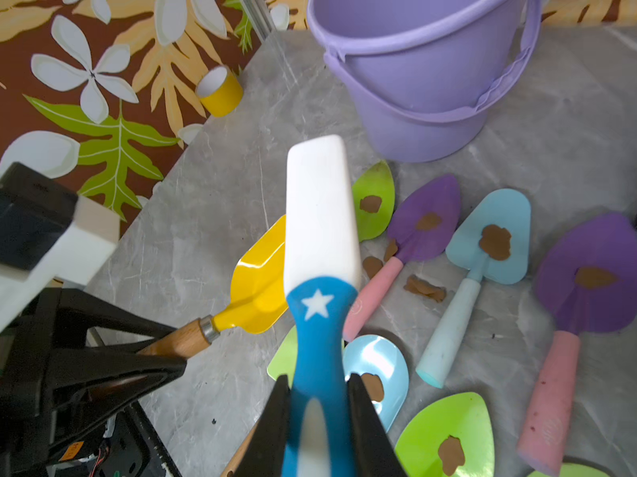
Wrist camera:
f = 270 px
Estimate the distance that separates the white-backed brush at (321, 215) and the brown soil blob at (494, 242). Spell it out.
twenty-four centimetres
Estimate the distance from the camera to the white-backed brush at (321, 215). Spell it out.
thirteen centimetres
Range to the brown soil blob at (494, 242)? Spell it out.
twenty-nine centimetres
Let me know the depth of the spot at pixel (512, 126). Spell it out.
thirty-three centimetres
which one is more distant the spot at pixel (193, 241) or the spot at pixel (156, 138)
the spot at pixel (156, 138)
